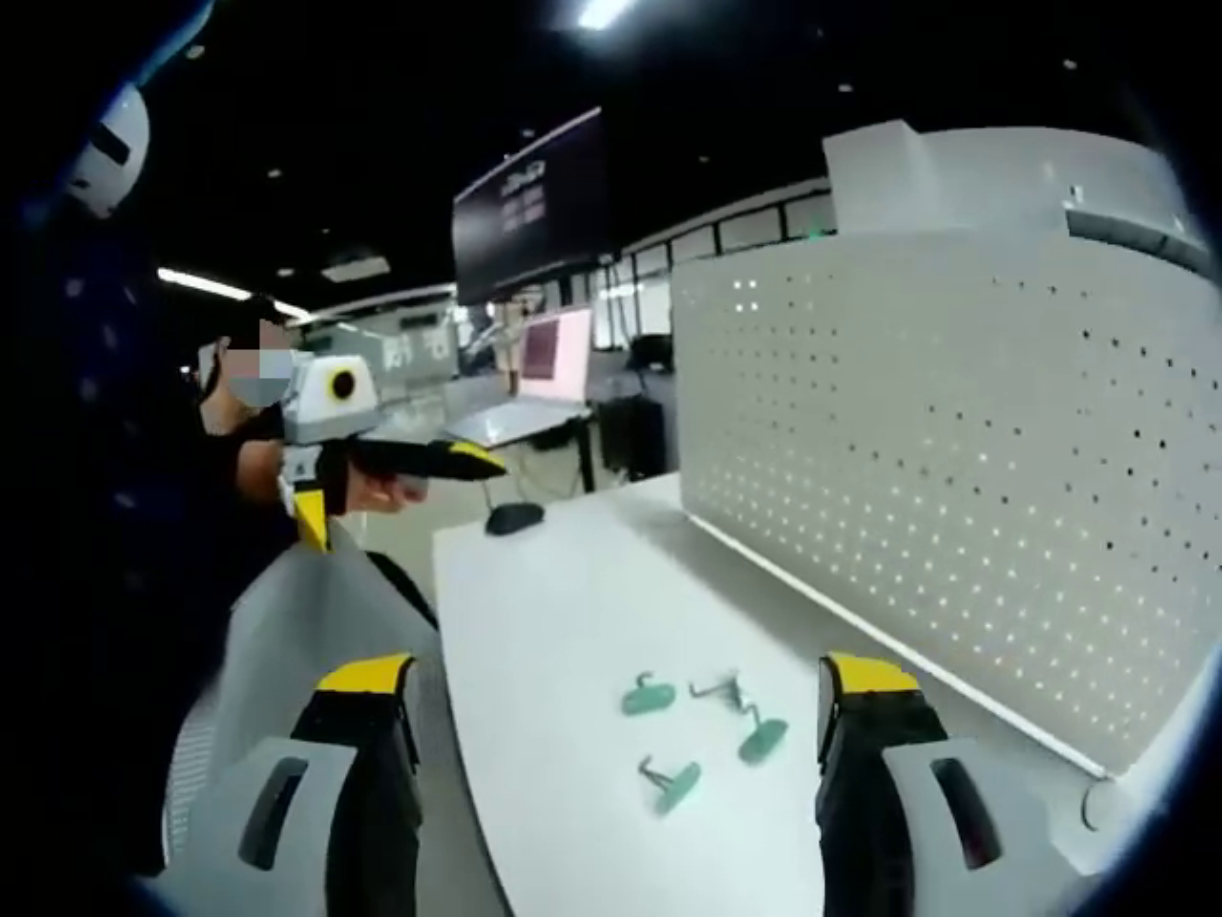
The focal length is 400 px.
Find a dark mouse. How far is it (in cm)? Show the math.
Location: (510, 516)
Edges: (487, 519), (541, 519)
Span in the image = 541 - 487 = 54 px
Real span ≈ 8.5 cm
Distance from the camera = focal length * real span / span in the image = 400 * 8.5 / 54 = 63.0 cm
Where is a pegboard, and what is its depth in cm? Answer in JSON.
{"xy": [957, 428], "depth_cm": 22.1}
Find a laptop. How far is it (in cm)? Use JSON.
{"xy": [554, 348], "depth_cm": 94.8}
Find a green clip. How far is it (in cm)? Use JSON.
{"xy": [646, 698], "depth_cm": 28.6}
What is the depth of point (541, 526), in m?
0.627
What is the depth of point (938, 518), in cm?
24.8
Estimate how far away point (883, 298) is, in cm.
25.3
